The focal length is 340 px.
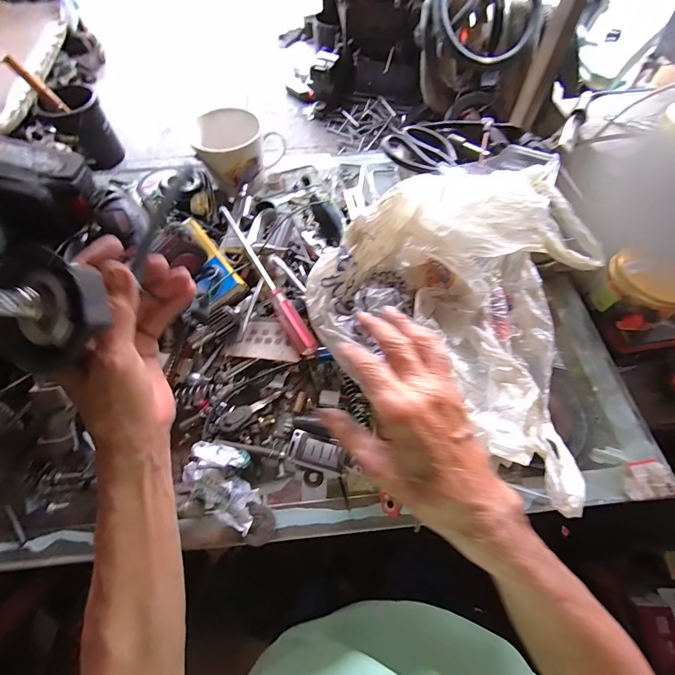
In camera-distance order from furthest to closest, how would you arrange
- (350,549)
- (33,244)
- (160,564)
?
(350,549)
(33,244)
(160,564)

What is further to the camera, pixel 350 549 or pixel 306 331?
pixel 350 549

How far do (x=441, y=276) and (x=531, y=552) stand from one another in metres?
0.25

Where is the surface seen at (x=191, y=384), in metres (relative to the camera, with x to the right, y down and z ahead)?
(-0.153, 0.049, 0.356)

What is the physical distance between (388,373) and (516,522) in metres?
0.12

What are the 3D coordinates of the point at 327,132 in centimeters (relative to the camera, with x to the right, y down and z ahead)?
(-6.7, -139.7, 231.9)

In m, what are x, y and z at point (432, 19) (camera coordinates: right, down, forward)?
(0.522, -1.753, 1.873)

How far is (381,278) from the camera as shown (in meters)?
0.38

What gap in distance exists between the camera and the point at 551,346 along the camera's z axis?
337 millimetres

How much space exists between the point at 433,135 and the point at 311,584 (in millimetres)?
1204

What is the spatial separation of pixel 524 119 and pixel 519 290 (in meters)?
0.34

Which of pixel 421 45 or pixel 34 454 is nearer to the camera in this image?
pixel 34 454

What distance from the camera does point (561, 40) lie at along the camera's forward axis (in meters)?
0.45

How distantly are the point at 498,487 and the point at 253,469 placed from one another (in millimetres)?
217

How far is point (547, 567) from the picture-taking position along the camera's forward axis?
0.21 m

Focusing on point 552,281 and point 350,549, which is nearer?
point 552,281

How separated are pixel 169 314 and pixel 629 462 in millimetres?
444

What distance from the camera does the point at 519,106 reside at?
526 millimetres

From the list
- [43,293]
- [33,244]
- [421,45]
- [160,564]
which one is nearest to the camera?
[43,293]

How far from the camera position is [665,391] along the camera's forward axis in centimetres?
46.3

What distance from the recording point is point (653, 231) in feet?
1.64

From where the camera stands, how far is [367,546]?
1066mm

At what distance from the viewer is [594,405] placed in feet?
1.17
